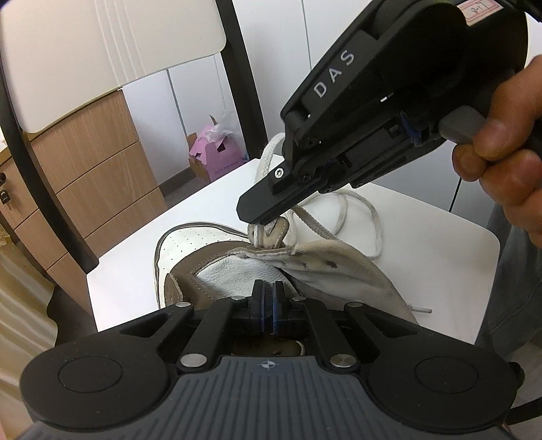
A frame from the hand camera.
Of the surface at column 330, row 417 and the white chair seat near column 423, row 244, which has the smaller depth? the surface at column 330, row 417
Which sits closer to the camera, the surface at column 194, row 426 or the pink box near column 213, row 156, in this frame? the surface at column 194, row 426
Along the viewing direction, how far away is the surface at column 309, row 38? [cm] 43.1 cm
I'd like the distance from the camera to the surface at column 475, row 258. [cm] 19.2 cm
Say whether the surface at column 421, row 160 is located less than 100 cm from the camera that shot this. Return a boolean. true
